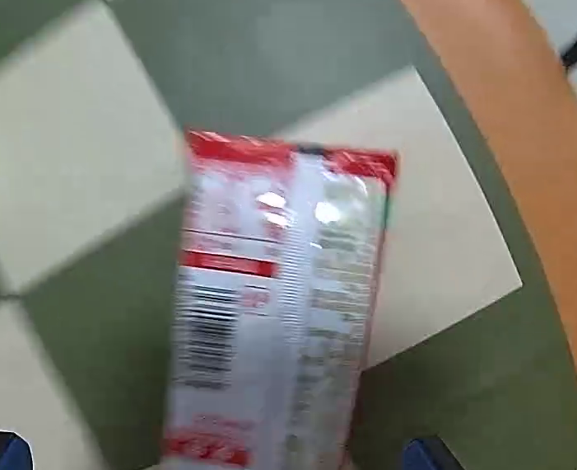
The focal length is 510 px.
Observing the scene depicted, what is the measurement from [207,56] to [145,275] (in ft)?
0.238

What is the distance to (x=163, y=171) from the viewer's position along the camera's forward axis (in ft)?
0.504

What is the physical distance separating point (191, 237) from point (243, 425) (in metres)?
0.059

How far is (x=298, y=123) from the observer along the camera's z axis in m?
0.152

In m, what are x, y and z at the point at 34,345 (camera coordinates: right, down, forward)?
(-0.087, 0.037, 0.156)

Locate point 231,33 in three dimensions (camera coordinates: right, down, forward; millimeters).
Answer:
(-16, -65, 153)

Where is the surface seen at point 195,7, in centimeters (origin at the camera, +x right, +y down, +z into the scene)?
(-2.8, -7.5, 15.3)

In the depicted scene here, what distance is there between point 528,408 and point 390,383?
0.052 meters

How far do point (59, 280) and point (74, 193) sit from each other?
30mm

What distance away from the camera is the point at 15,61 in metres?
0.155

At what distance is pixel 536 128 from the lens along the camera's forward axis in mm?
151

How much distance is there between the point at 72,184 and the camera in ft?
0.507

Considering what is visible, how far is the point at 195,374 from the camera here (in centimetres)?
14.7

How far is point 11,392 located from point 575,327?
7.87 inches

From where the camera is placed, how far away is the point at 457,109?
5.97 inches

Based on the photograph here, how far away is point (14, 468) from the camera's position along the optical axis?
87 millimetres

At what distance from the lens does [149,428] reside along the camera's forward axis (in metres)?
0.155

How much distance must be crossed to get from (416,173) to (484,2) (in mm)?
67
